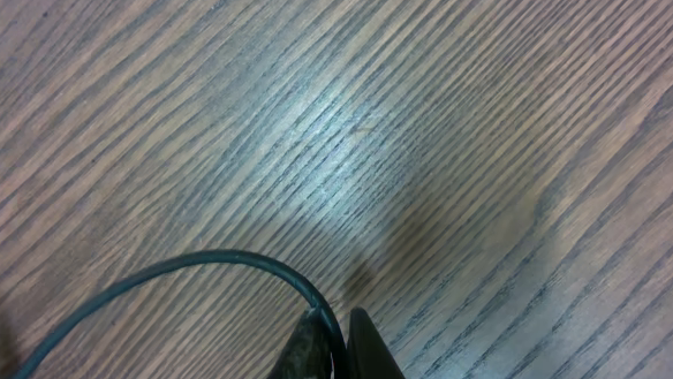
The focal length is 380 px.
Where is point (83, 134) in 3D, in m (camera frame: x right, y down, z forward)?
(-0.101, -0.022, 0.150)

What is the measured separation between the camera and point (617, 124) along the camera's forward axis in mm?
128

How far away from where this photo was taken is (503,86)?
0.434 feet

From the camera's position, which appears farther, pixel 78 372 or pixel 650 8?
pixel 78 372

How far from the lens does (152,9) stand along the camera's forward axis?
5.80 inches

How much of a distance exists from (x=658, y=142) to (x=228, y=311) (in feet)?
0.55

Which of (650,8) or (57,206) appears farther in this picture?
(57,206)

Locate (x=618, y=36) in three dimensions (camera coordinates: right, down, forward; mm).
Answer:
(99, -54, 128)

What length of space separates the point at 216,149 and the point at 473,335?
4.63 inches

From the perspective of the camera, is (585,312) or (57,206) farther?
(57,206)

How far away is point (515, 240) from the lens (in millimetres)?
131

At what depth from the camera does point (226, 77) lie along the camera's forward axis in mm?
144

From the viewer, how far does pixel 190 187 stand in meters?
0.14

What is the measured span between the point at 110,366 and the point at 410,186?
137mm

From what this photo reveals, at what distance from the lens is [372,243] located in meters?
0.14

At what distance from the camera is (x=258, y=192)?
14.2 centimetres

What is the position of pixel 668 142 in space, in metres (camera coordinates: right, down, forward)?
(0.116, -0.016, 0.126)

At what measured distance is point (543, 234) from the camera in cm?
13.0

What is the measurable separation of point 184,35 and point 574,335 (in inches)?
7.17

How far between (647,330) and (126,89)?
0.694 ft

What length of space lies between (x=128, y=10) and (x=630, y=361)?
22.8 cm
